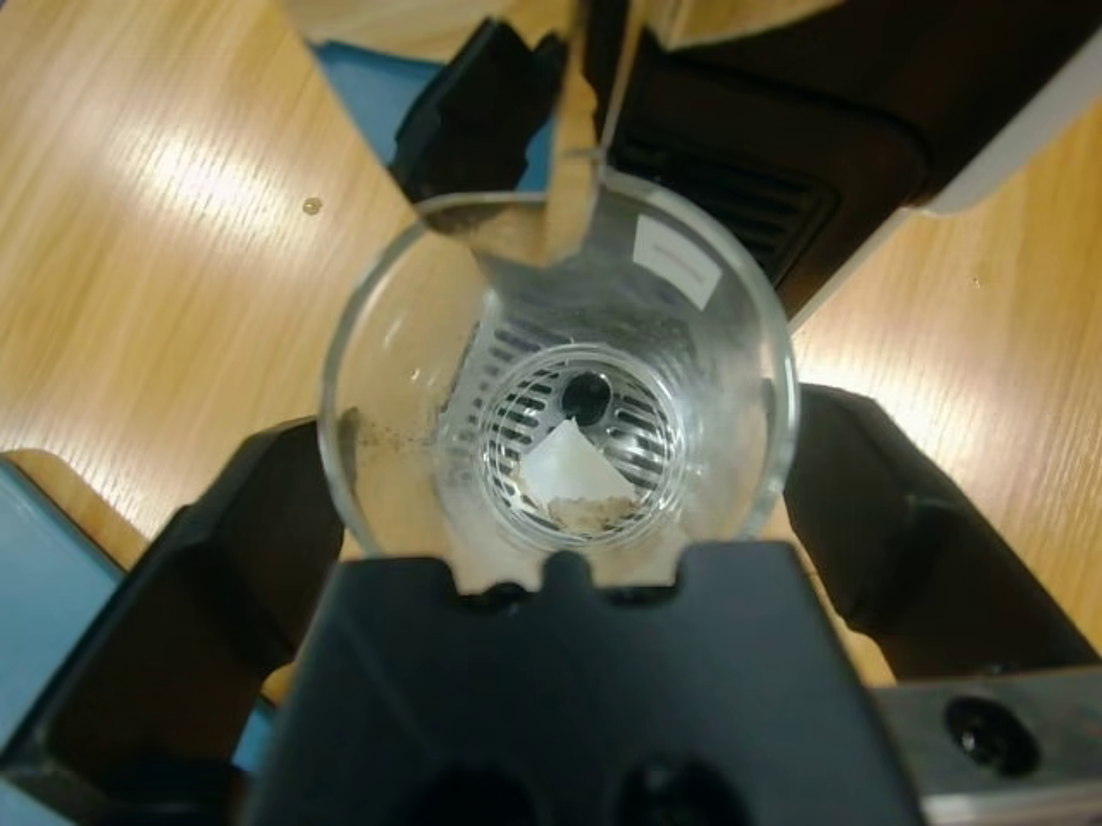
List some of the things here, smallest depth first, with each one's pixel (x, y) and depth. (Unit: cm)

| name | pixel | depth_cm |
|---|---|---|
| white paper piece | [565, 465] | 15.3 |
| blue tray | [54, 580] | 19.6 |

